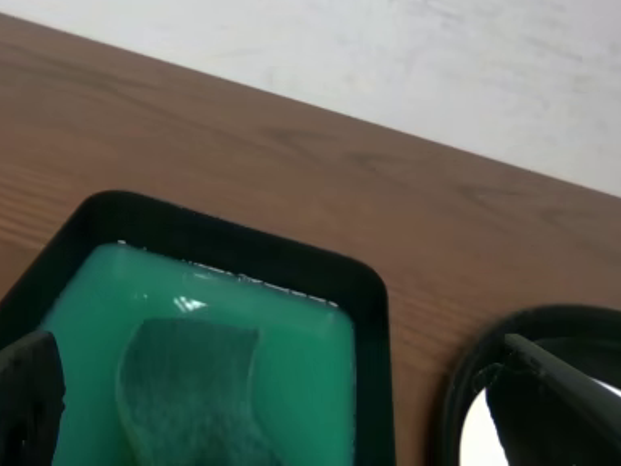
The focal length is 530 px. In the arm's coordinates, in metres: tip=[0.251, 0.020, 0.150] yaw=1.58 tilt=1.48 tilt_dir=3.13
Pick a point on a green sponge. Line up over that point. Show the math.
Green sponge: pixel (184, 368)
Spot straight below the gripper: below the image
Error right in the image ≈ -0.007 m
Error up in the image ≈ 0.100 m
Image right, in the arm's axes = (cos(yaw), sin(yaw)) = (cos(1.58), sin(1.58)) = (-0.009, 1.000)
Image up, in the arm's axes = (-sin(yaw), cos(yaw)) = (-1.000, -0.009)
Move = error right × image right + error up × image up = -0.007 × (-0.009, 1.000) + 0.100 × (-1.000, -0.009) = (-0.100, -0.008) m
Goal = tip + move = (0.251, 0.020) + (-0.100, -0.008) = (0.151, 0.012) m
Length of the move = √((-0.100)² + (-0.008)²) = 0.100 m
Lined up already (within 0.02 m)? 0.100 ≥ 0.02, so no
